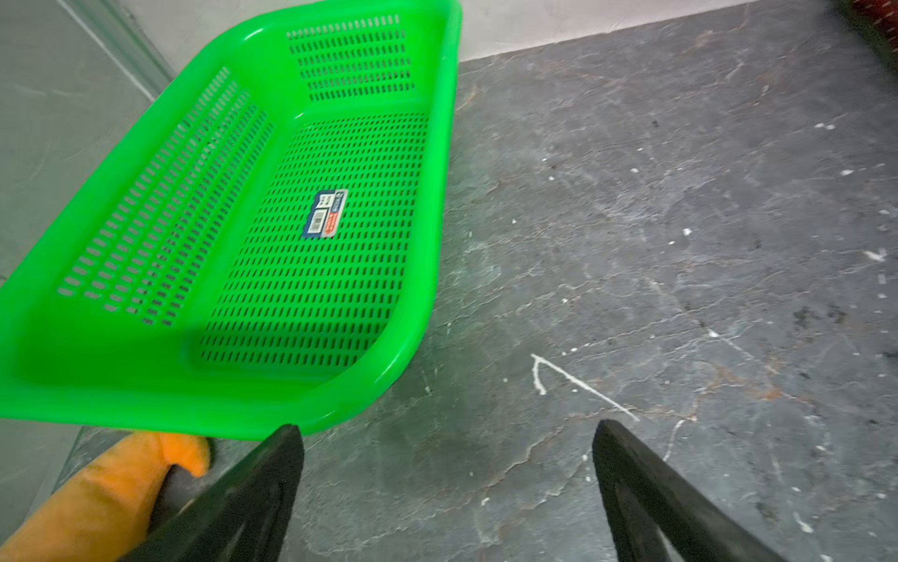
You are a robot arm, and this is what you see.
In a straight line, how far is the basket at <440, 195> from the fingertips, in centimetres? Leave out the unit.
12
